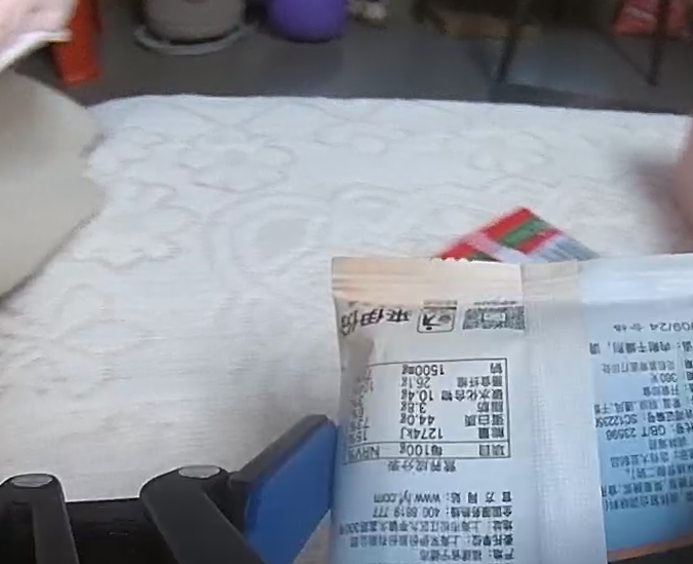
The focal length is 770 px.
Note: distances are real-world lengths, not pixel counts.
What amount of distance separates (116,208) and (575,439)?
266mm

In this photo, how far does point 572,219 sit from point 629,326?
23.6 centimetres

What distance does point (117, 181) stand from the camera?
35.6 centimetres

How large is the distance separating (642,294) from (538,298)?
20 mm

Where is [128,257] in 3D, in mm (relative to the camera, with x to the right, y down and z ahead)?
(-92, -10, 316)

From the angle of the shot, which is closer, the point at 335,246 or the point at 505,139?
the point at 335,246

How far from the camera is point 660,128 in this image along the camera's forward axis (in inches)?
17.64

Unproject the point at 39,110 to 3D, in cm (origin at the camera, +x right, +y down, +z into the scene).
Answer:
(-14.1, -7.3, 32.0)

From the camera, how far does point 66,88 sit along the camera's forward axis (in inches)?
63.07

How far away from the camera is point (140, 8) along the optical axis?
1.789 metres

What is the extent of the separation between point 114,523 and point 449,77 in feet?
5.676

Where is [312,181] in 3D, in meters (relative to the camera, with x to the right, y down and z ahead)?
(-0.017, -0.048, 0.369)

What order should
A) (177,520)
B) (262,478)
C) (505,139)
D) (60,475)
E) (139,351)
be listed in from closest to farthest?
1. (177,520)
2. (262,478)
3. (60,475)
4. (139,351)
5. (505,139)

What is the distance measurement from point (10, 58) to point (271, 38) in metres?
1.709

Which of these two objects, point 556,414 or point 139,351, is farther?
point 139,351

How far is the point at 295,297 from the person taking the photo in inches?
11.97

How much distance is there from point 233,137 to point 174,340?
150 millimetres

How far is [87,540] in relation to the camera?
0.092 m

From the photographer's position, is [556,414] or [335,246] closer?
[556,414]

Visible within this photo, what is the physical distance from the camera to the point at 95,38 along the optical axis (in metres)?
1.736

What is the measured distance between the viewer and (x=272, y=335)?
0.287 meters

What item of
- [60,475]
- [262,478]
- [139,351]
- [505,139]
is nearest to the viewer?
[262,478]

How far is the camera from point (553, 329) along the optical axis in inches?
5.41
